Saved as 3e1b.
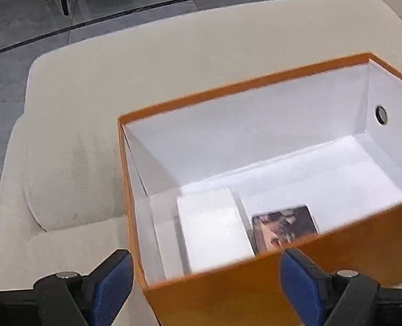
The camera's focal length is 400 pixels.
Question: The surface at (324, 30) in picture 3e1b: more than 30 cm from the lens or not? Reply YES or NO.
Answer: YES

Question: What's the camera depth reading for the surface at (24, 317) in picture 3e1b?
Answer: 8.7 cm

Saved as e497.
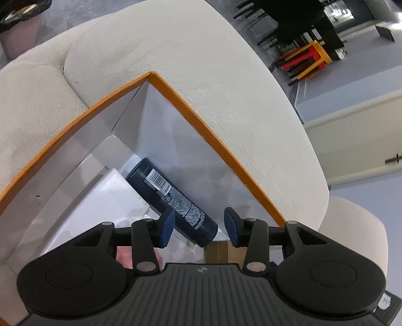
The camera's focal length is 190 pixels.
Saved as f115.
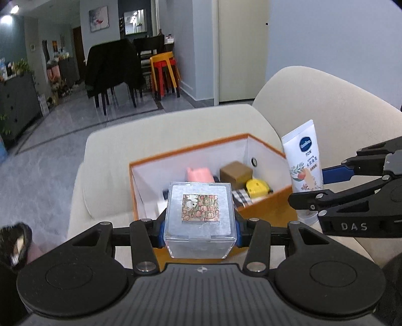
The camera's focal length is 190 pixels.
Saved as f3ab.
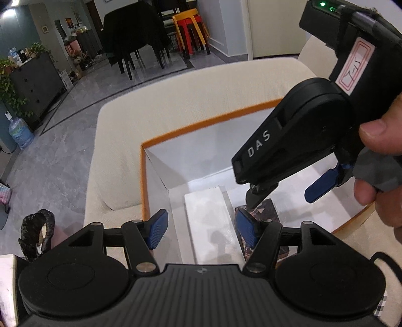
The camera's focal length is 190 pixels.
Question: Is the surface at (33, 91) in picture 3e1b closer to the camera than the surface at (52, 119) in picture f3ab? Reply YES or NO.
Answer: YES

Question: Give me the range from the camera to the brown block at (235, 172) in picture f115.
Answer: 40.7 cm

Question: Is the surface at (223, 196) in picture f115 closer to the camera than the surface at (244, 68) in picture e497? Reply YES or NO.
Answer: YES

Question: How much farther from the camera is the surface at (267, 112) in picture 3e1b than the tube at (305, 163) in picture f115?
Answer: 26.4 cm

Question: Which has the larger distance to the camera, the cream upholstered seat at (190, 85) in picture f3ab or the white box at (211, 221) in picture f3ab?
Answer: The cream upholstered seat

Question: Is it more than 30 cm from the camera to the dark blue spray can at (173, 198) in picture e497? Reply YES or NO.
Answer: NO

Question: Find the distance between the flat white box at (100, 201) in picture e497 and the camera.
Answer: 15.0 cm

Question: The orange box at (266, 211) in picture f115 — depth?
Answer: 25.4 cm

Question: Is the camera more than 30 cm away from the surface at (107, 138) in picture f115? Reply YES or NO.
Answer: YES

